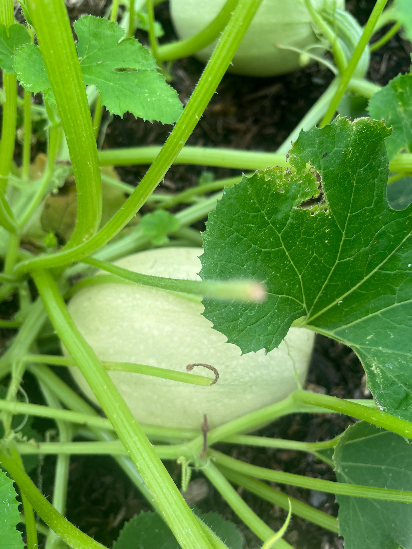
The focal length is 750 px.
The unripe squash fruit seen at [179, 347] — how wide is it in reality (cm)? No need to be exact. 13
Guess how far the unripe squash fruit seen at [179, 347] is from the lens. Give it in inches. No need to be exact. 21
